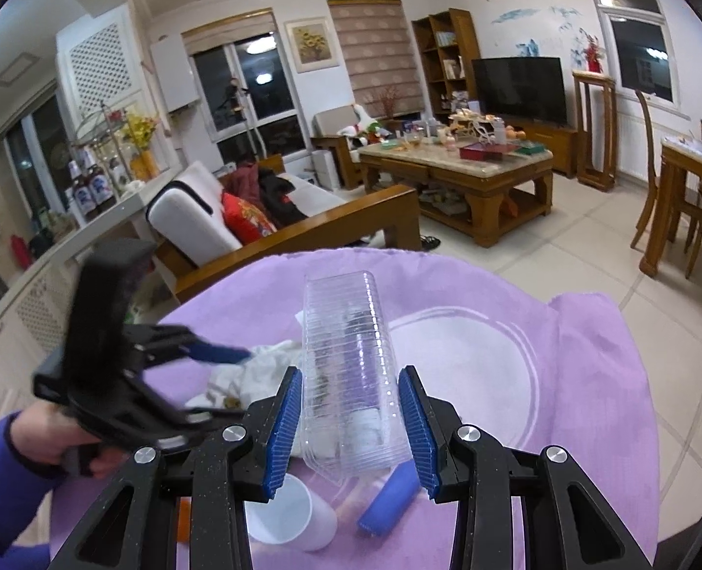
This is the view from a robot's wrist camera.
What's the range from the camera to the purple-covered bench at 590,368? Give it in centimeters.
17.0 centimeters
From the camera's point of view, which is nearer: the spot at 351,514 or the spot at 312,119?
The spot at 351,514
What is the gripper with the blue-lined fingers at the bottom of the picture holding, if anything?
A clear plastic container
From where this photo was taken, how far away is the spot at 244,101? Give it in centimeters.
277.7 centimeters
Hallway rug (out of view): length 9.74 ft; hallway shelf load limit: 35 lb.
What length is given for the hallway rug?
The hallway rug's length is given as 9.74 ft.
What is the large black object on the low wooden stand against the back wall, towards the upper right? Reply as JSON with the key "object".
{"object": "television"}
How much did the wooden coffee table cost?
Can't tell from the photo
